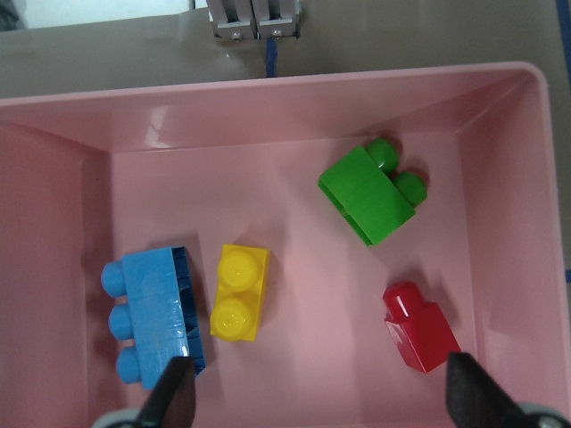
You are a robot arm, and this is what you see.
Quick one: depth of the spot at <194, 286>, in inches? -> 12.8 in from the camera.
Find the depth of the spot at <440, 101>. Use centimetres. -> It's 26.6 cm away.
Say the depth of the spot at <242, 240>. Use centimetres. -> Somewhere near 32.6 cm.
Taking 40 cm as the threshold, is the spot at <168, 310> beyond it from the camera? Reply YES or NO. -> NO
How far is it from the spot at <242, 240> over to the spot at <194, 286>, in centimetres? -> It comes to 5.2 cm.
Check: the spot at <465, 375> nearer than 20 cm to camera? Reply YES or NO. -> YES
